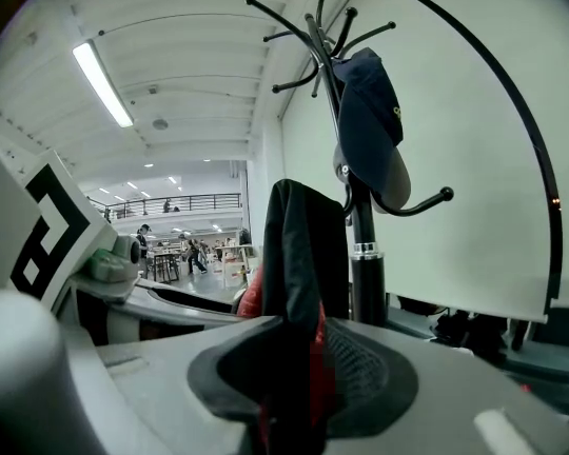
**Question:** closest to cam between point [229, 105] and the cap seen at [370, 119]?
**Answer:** The cap seen at [370, 119] is in front.

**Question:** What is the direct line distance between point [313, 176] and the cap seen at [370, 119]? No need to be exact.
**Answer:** I'd say 41 inches.

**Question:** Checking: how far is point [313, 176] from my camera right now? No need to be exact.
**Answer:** It's 46 inches away.

